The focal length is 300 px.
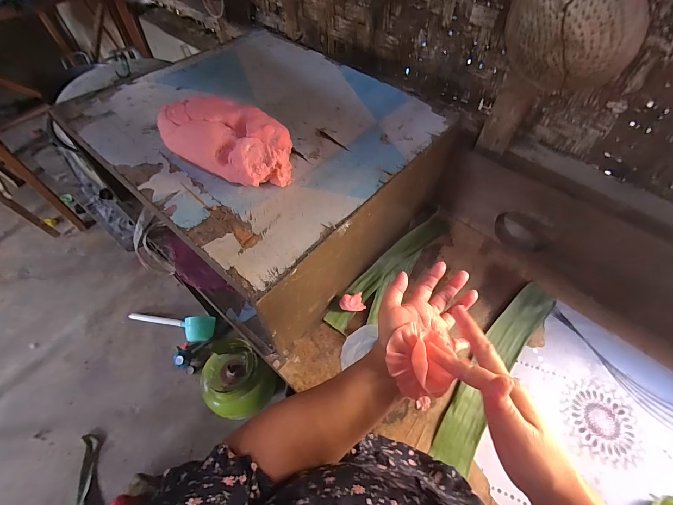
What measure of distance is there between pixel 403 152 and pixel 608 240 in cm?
46.8

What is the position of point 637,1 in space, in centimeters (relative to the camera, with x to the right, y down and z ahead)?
(35.0, -29.1, 35.5)

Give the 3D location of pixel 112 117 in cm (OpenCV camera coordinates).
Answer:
(-41.4, -25.0, 56.4)

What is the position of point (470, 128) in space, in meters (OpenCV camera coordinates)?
(0.314, -0.290, 0.713)

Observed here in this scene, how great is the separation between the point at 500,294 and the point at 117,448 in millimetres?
1409

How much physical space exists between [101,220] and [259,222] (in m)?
1.034

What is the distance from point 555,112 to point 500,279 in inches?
15.04

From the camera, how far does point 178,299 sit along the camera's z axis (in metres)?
1.490

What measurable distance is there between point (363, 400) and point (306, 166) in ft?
1.202

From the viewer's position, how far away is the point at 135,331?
136.7cm

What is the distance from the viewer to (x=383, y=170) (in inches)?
19.83

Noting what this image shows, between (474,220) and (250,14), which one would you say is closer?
(474,220)

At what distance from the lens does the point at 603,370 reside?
0.566 metres

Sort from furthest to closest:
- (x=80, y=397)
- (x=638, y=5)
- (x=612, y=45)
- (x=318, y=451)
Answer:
(x=80, y=397), (x=612, y=45), (x=638, y=5), (x=318, y=451)

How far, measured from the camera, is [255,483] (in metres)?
0.257

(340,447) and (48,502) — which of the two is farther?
(48,502)

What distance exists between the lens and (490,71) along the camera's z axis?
0.689 m

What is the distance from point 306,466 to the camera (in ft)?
0.937

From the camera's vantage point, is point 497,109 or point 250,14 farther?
point 250,14

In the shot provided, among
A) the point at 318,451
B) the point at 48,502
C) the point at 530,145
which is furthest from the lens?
the point at 48,502

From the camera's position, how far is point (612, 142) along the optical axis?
626 mm

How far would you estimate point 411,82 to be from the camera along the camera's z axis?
821 mm

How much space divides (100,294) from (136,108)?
1.276 m
